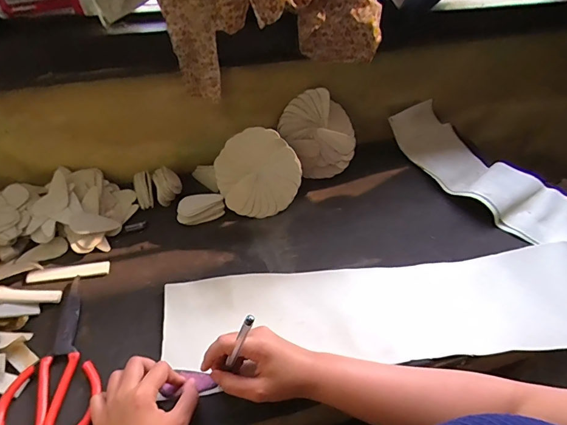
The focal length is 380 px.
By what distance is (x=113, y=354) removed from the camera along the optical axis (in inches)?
17.57

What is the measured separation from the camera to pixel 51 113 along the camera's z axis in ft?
1.863

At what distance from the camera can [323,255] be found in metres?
0.581

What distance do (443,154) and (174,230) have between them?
52.3 centimetres

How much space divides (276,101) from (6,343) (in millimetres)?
521

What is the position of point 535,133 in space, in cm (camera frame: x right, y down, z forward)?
(66.7, -21.0, 104.4)

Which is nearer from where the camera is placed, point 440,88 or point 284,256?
point 284,256

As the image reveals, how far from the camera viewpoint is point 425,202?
66.3cm

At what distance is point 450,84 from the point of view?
870 mm

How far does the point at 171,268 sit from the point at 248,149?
211 millimetres

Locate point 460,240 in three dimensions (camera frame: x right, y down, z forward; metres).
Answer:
(0.275, 0.044, 0.604)

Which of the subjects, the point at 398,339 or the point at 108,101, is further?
the point at 108,101

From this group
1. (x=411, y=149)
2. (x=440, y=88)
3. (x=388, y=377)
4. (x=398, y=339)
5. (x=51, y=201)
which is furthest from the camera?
(x=440, y=88)

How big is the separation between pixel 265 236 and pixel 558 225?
0.460 m

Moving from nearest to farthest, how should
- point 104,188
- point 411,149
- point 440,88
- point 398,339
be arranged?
point 398,339 < point 104,188 < point 411,149 < point 440,88

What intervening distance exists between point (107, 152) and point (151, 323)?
1.030ft

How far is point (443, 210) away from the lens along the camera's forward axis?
65.0 centimetres

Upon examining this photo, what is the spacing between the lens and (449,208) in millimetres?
652

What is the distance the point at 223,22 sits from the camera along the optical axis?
1.703 feet

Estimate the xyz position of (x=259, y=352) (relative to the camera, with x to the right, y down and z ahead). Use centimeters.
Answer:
(-2.4, 14.2, 38.4)

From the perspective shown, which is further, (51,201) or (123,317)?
(51,201)

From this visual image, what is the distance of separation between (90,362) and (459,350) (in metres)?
0.441

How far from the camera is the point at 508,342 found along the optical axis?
479 mm
